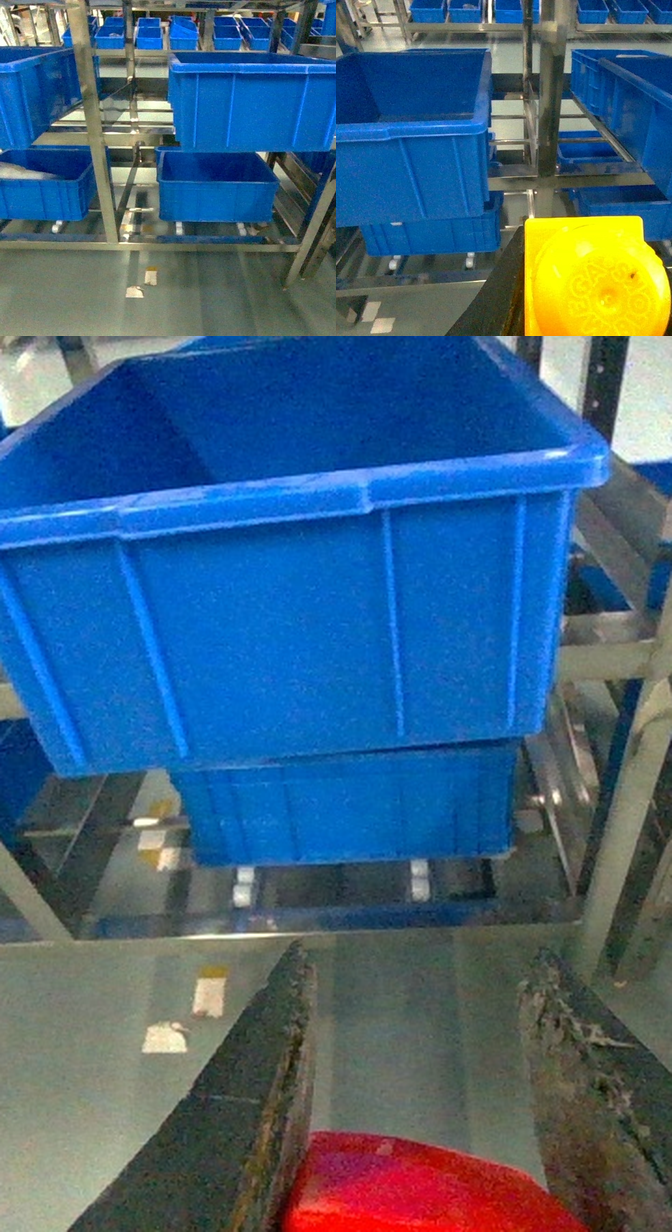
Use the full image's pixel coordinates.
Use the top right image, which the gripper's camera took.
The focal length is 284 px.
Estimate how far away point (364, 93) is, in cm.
73.7
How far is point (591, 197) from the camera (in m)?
1.008
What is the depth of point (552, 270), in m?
0.064
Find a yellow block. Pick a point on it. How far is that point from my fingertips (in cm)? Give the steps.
Where the fingertips would meet: at (569, 238), depth ≈ 10.0 cm
Yellow block: at (596, 281), depth ≈ 6.2 cm
Ahead = object depth - fingertip depth = 6.2 - 10.0 = -3.8 cm
Right of the fingertips ≈ 0.3 cm
Down from the fingertips ≈ 0.1 cm
Distance = √(ahead² + right² + down²) = √((-3.8)² + 0.3² + 0.1²) = 3.8 cm
